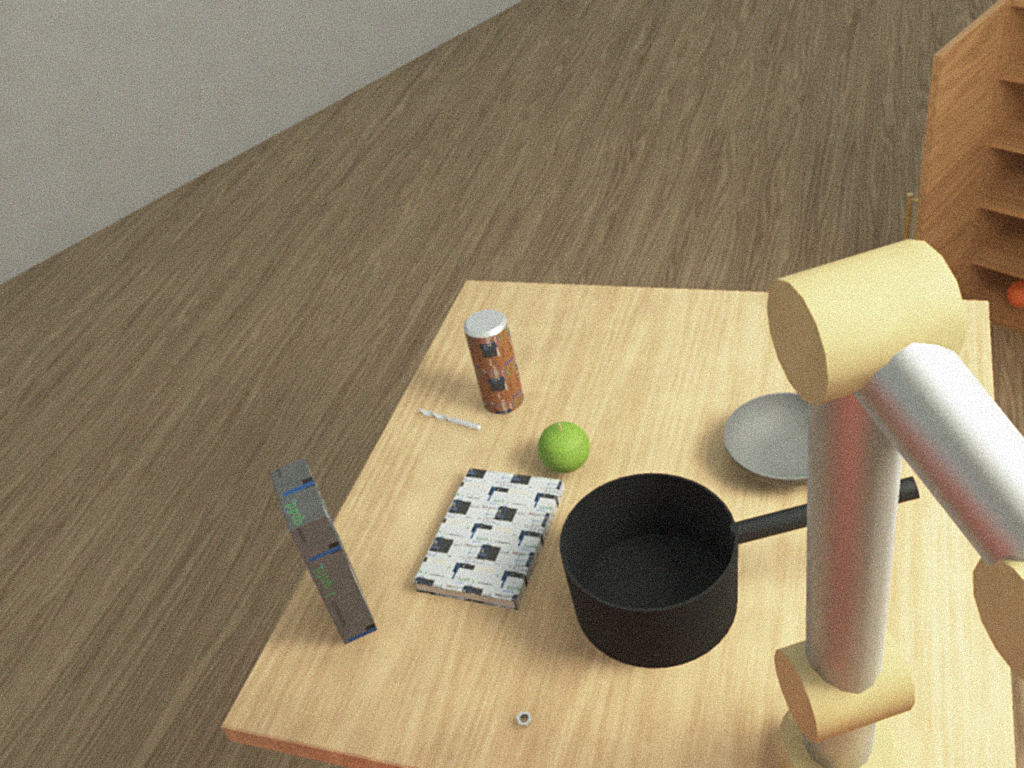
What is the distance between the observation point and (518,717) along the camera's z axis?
0.931 meters

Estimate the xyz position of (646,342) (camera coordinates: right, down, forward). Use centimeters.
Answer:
(17.9, -5.5, 132.0)

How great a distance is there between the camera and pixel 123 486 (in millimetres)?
2308

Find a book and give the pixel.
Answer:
[490, 538]

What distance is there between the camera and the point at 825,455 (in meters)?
0.597

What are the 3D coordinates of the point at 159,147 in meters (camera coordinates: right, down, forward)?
(-1.181, -0.792, 3.330)

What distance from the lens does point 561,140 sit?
3.207 metres

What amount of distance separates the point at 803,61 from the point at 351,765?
300.2cm

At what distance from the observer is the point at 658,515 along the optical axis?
104.9cm

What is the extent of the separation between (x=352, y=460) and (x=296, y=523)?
1327 millimetres

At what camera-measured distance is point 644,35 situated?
3715 millimetres

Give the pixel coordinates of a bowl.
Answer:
(770, 438)

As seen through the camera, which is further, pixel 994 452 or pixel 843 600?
pixel 843 600

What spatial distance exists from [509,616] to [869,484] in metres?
0.515

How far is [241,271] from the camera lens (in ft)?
9.644

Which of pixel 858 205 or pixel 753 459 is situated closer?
pixel 753 459

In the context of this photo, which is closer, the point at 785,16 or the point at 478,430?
the point at 478,430

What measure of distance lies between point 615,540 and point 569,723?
212 mm

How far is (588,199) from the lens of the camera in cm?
290.6
